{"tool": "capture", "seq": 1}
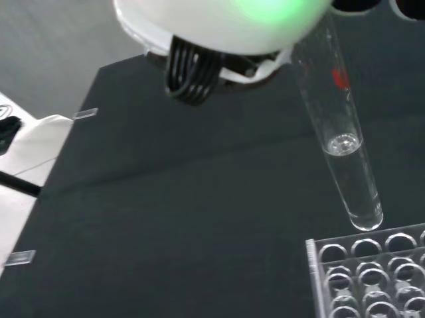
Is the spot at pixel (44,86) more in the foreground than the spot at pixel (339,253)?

no

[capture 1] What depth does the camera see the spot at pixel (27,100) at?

194.0 cm

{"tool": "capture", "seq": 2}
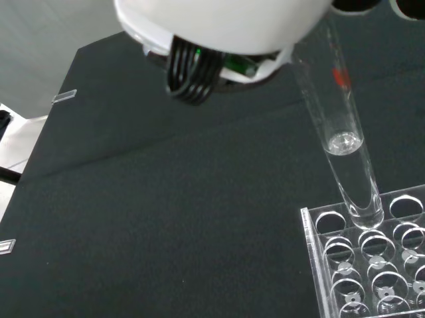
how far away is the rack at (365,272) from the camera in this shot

30.9 cm

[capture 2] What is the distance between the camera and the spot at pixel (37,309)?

41.0 cm

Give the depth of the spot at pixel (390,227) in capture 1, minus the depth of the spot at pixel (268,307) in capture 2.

5.6 cm

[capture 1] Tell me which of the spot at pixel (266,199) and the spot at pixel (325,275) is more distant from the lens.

the spot at pixel (266,199)

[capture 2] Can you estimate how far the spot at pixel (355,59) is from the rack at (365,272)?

26.1 cm

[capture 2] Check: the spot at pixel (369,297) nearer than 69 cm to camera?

yes

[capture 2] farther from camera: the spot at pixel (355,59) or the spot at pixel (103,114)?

the spot at pixel (103,114)

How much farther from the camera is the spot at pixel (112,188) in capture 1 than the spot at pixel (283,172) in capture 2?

15.1 cm

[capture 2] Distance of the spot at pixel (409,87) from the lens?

41.2 cm

